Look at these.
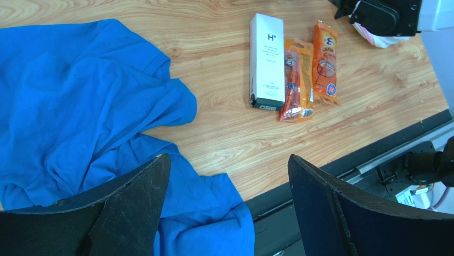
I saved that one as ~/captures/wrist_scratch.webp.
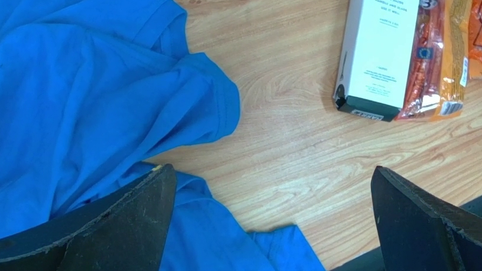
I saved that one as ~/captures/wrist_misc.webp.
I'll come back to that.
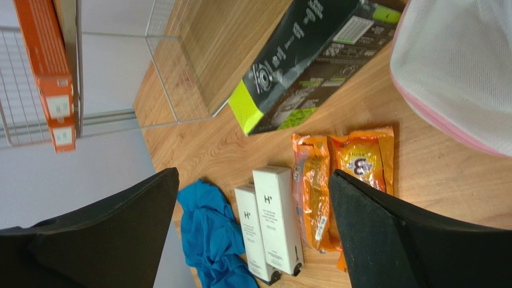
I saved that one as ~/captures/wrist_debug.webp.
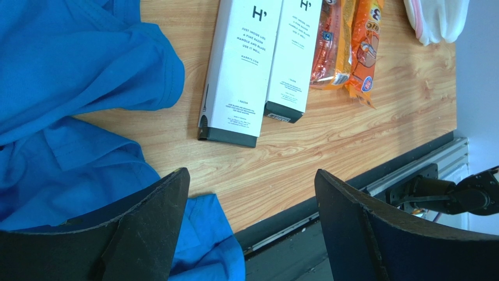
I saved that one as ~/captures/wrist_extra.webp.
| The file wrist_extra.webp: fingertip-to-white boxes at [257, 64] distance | 14.2cm |
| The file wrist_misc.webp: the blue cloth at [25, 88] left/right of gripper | left |
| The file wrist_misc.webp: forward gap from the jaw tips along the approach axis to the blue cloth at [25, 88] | 10.8cm |
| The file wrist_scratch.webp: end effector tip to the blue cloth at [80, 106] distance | 25.7cm |
